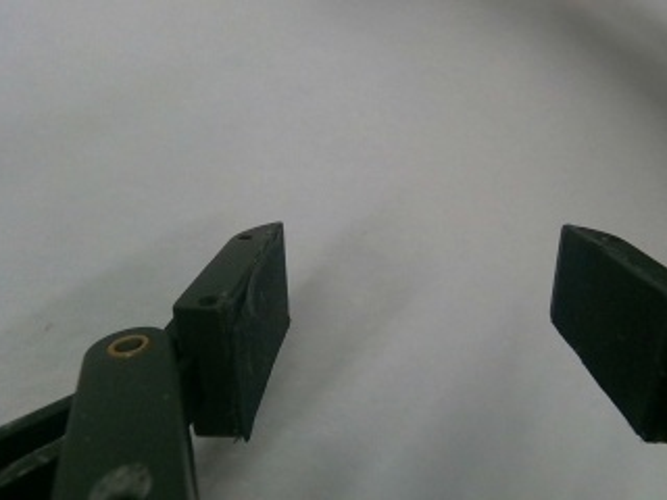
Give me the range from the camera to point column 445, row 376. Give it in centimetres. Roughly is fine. ~14 centimetres
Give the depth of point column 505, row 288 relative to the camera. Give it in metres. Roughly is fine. ~0.16 metres
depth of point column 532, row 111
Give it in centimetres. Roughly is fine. ~21 centimetres
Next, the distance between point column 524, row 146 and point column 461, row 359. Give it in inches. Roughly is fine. ~4 inches
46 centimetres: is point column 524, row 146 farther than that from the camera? no
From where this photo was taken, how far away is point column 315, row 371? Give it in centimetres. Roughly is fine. ~13 centimetres
